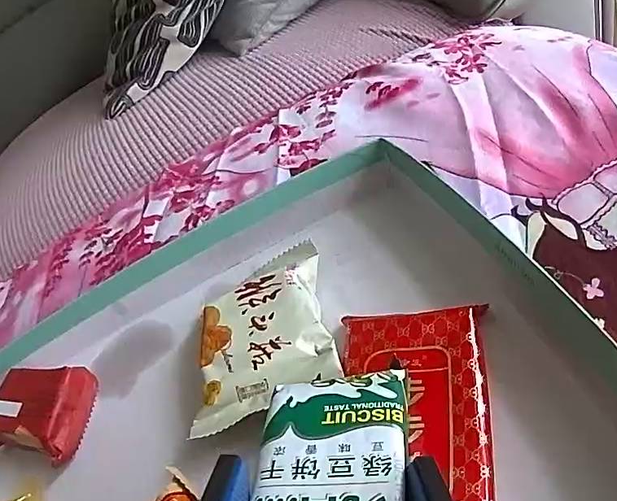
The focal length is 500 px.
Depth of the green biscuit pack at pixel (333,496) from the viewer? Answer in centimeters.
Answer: Its depth is about 10.2 cm.
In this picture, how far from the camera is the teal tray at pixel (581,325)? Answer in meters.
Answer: I'd say 0.149 m.
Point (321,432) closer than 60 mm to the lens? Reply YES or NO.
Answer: NO
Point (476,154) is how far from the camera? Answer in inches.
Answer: Roughly 10.9 in.
